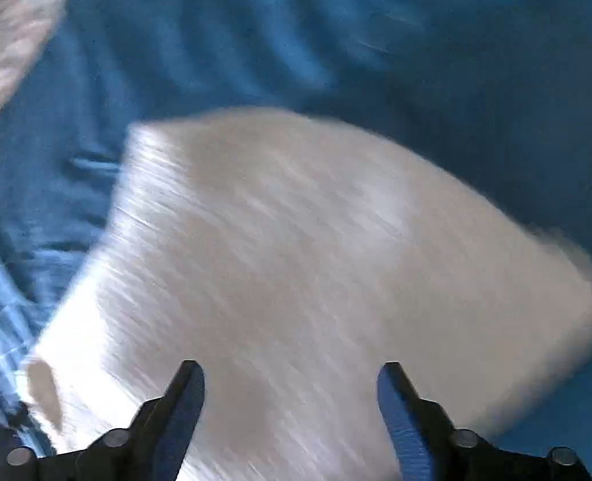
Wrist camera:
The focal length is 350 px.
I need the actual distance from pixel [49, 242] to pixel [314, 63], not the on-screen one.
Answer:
13 inches
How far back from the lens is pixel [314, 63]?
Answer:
9 inches
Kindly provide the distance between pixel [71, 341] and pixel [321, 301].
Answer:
11 inches
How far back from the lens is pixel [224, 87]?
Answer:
10 inches
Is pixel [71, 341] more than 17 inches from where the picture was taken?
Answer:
nope
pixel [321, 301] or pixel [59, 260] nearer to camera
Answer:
pixel [321, 301]
